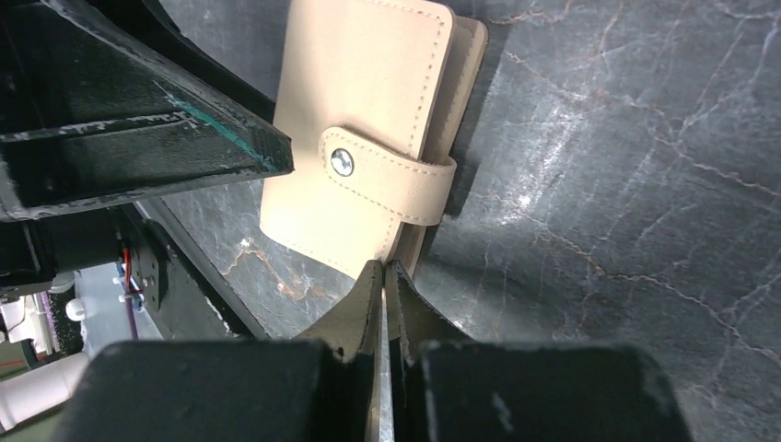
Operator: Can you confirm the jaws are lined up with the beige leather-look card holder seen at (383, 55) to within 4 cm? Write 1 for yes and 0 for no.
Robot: 0
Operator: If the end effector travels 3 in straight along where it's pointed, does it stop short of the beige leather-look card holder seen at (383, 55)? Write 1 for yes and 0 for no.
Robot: 0
